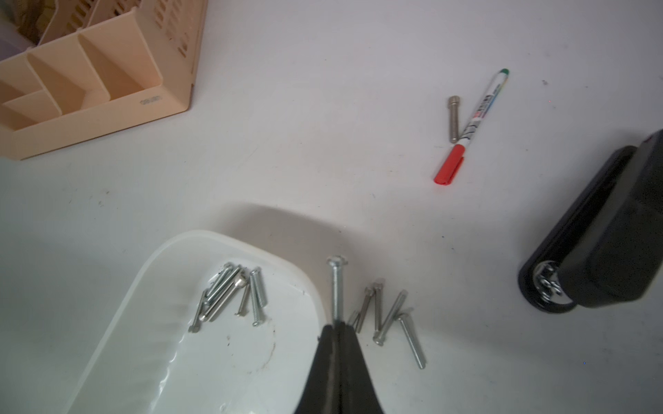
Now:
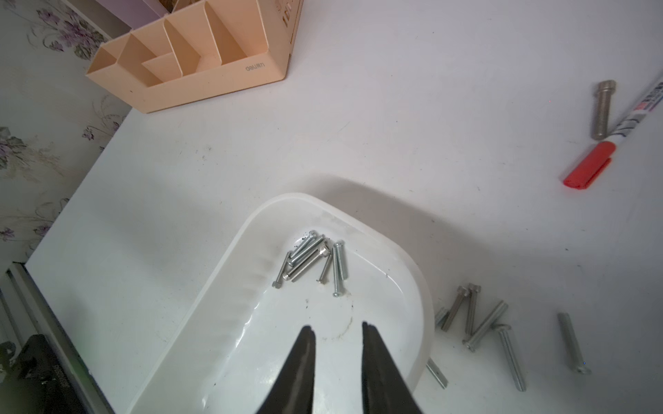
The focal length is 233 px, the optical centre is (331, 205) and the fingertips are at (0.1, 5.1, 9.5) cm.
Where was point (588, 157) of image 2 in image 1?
[449, 158]
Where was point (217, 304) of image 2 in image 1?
[119, 370]
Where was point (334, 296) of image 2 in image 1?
[254, 325]
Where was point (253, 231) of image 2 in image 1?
[154, 280]
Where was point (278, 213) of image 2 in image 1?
[181, 254]
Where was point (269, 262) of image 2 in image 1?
[183, 306]
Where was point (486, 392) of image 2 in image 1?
[396, 378]
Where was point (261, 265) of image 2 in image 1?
[174, 312]
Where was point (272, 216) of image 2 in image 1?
[175, 259]
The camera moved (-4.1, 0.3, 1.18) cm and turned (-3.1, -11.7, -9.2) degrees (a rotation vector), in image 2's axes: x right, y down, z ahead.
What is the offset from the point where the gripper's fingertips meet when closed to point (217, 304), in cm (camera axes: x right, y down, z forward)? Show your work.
Match in image 1: (119, 370)
Lens distortion: small
Without the rotation = (119, 370) rotated by (3.1, 11.7, 9.2) degrees = (180, 304)
Disparity in x = 180 − 217 = -37 px
Pixels from centre = 180 − 331 = -151 px
Depth = (focal length × move right − pixels from centre × move ahead) / disparity = (233 × (-4.1) − (-151) × 1.18) / (-37) = (-955.3 − (-178.18)) / (-37) = -777.12 / (-37) = 21.0 cm
Right of the camera ≈ -10.3 cm
Down from the camera ≈ 8.3 cm
From the fingertips = (right, down, depth) − fingertips = (-10.3, 8.3, 21.0) − (0.1, 5.1, 9.5) = (-10.4, 3.2, 11.5) cm
Would closing now pinch that exact spot? no
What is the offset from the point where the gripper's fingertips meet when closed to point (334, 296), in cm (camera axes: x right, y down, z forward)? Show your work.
Match in image 1: (254, 325)
Lens distortion: small
Without the rotation = (254, 325) rotated by (3.1, 11.7, 9.2) degrees = (290, 295)
Disparity in x = 290 − 334 = -44 px
Pixels from centre = 290 − 331 = -41 px
Depth = (focal length × move right − pixels from centre × move ahead) / disparity = (233 × (-4.1) − (-41) × 1.18) / (-44) = (-955.3 − (-48.38)) / (-44) = -906.92 / (-44) = 20.6 cm
Right of the camera ≈ 0.2 cm
Down from the camera ≈ 7.5 cm
From the fingertips = (right, down, depth) − fingertips = (0.2, 7.5, 20.6) − (0.1, 5.1, 9.5) = (0.1, 2.4, 11.1) cm
Would closing now pinch that exact spot? no
